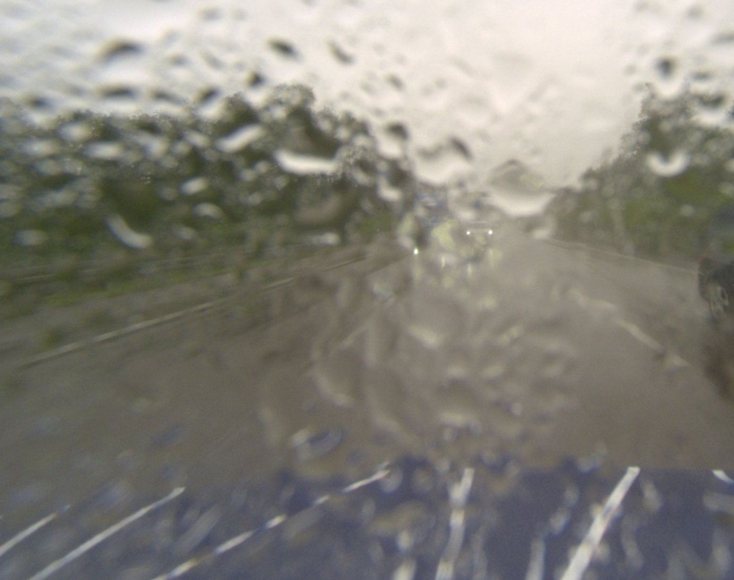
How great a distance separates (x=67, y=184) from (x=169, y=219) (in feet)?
126

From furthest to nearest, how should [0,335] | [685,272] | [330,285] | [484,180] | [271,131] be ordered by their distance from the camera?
[271,131]
[330,285]
[0,335]
[685,272]
[484,180]

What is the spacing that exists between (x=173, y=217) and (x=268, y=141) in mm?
34363

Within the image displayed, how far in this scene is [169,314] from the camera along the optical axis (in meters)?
10.9

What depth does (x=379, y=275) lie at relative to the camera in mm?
15991

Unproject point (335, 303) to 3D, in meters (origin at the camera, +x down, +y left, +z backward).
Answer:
(0.23, 0.54, -10.89)

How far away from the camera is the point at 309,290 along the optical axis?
43.9 ft

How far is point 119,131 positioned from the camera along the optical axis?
7161 centimetres

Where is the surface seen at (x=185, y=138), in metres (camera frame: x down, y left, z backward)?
(-21.26, 23.99, -71.69)

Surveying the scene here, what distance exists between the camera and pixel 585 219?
1107 inches

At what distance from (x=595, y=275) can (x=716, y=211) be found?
4.54m

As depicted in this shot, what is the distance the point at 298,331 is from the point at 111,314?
17.1ft

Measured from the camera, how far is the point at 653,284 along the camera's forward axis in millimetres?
8005

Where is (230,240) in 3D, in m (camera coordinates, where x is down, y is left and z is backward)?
(-2.99, 7.22, -29.41)

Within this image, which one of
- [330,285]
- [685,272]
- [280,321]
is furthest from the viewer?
[330,285]

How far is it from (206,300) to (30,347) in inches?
170

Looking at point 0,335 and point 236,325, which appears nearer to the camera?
point 236,325

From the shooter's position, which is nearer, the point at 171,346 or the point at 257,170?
the point at 171,346

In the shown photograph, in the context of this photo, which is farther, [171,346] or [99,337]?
[99,337]

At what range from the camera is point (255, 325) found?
9.18 meters

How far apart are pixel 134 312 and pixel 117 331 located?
2065 mm

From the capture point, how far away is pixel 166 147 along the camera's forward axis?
222 ft

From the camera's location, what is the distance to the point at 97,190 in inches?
2580
